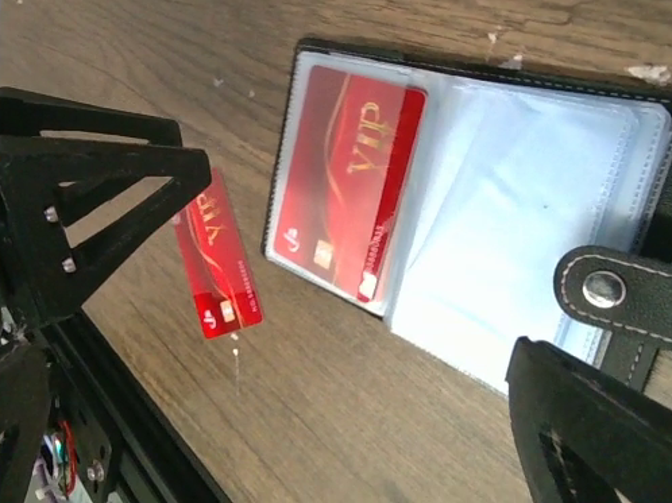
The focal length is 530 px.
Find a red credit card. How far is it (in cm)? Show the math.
Location: (359, 122)
Endpoints: (324, 279), (369, 78)
Size in the image = √((369 − 324)² + (279 − 78)²) = 206 px
True size ≈ 8.5 cm
Depth = focal length × true size / size in the image = 530 × 8.5 / 206 = 21.9 cm
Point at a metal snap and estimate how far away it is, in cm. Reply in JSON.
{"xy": [602, 285], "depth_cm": 13.7}
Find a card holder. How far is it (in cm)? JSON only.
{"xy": [668, 238], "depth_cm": 13.9}
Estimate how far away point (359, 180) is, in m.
0.207
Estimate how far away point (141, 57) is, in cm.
33.5
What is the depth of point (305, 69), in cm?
22.2
